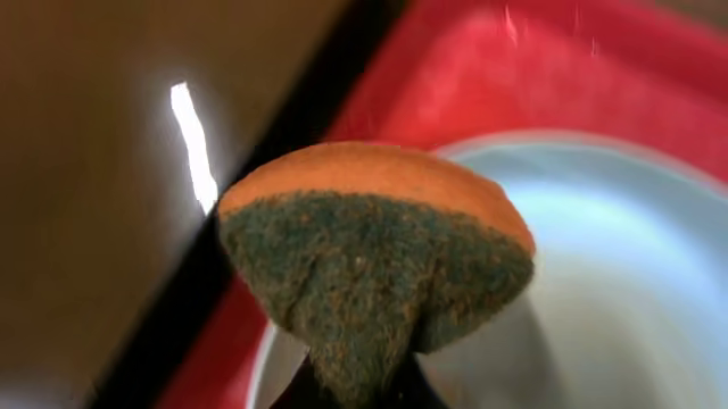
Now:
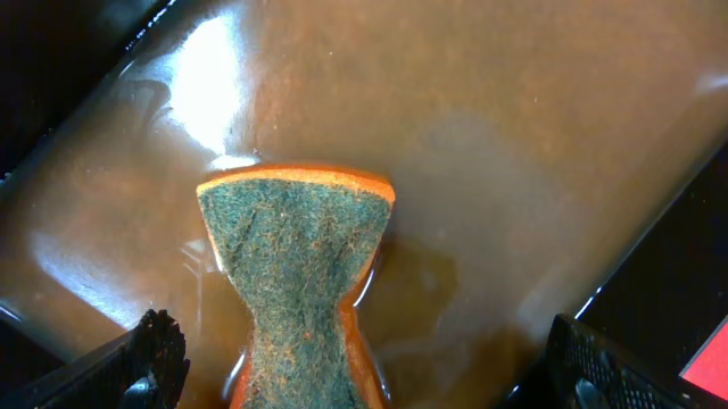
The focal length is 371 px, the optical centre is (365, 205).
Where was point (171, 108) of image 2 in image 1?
out of view
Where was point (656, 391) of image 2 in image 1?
on the gripper
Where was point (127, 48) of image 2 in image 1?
out of view
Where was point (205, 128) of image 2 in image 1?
out of view
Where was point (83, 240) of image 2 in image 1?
out of view
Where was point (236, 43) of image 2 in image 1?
out of view
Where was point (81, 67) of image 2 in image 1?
out of view
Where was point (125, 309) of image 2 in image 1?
out of view
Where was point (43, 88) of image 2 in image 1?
out of view
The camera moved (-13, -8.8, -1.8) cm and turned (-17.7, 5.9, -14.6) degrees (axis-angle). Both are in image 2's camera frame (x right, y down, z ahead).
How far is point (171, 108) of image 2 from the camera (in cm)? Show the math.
In image 1: out of view, so can't triangulate
Estimated depth ~ 11.7 cm
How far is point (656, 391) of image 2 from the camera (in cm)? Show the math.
In image 1: it moves with the camera, so can't triangulate
Estimated depth ~ 6.0 cm
